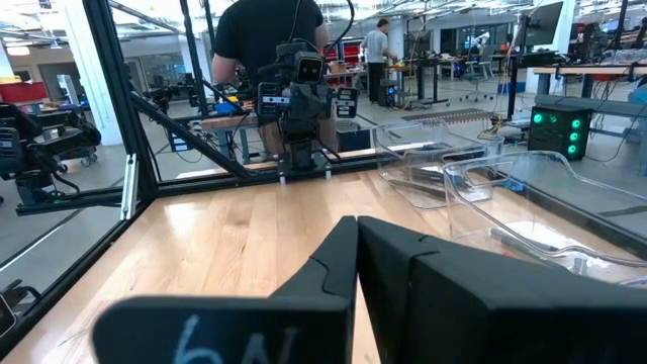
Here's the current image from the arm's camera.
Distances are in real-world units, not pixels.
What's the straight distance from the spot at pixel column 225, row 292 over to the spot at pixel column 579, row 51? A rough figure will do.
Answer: roughly 3831 mm
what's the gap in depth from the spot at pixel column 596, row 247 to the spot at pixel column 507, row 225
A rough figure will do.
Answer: The gap is 73 mm.
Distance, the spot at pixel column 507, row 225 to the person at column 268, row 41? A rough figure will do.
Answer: Somewhere around 896 mm.
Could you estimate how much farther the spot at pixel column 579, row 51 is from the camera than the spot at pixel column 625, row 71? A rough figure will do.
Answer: 605 mm behind.
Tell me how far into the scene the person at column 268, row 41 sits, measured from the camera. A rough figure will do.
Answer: Somewhere near 1058 mm.
